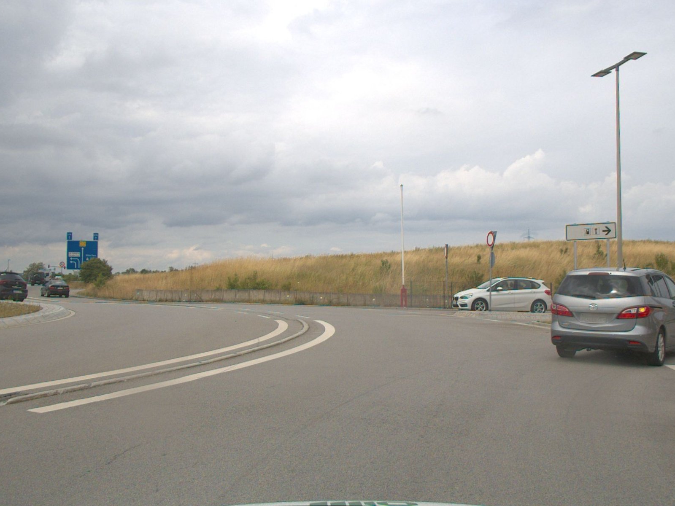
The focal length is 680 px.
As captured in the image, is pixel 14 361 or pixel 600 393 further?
pixel 14 361

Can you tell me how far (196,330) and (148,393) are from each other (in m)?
8.83

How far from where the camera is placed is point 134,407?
7.43 metres

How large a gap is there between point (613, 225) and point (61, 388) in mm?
17270

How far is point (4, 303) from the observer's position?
2589 cm

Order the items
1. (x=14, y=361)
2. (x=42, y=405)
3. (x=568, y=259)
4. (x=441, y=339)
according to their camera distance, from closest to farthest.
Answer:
1. (x=42, y=405)
2. (x=14, y=361)
3. (x=441, y=339)
4. (x=568, y=259)

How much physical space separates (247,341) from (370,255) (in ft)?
126

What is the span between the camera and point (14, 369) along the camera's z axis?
10.0 meters

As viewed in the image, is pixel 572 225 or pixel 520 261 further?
pixel 520 261

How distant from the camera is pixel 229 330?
56.6 feet

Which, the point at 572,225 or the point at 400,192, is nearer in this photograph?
the point at 572,225

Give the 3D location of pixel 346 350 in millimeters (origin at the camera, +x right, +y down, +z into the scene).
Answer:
(179, 1767, 12974)

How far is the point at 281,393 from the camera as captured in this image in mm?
8285

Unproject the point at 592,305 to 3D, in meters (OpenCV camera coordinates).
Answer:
(4.20, 0.82, 11.28)

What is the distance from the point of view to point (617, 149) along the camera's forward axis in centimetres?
2172

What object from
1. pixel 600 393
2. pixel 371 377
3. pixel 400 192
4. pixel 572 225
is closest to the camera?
pixel 600 393

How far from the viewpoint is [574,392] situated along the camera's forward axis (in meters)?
8.62

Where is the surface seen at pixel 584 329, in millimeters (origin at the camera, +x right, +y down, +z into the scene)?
(3978, 1172, 11068)

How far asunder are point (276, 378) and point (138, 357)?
320 cm

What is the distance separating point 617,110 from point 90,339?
56.3 ft

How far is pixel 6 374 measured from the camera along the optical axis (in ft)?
31.6

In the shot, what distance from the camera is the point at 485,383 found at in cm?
940

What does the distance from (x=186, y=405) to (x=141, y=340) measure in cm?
730
